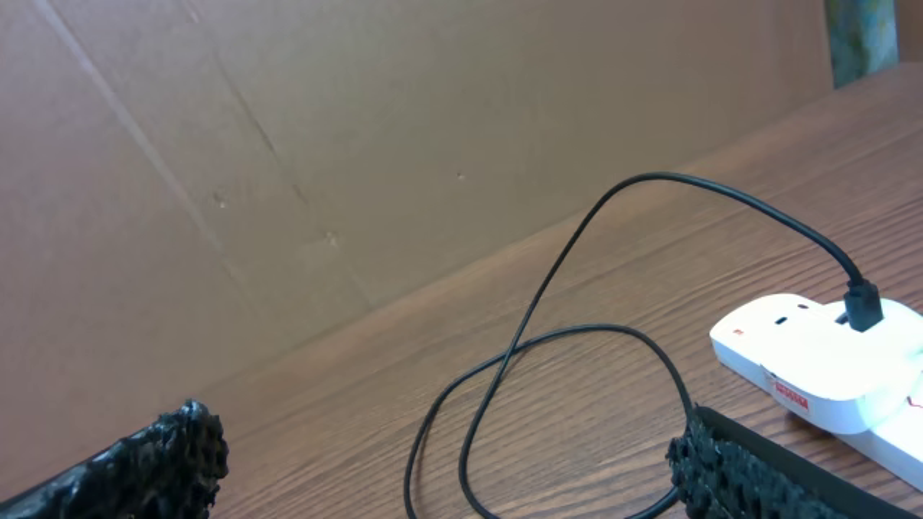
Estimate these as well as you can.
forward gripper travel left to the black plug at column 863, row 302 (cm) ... 12.3
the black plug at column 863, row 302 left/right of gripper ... right
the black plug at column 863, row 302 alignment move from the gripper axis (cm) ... right: 19.5; down: 4.1
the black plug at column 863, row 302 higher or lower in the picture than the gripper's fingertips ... higher
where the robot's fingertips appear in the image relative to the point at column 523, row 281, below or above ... below
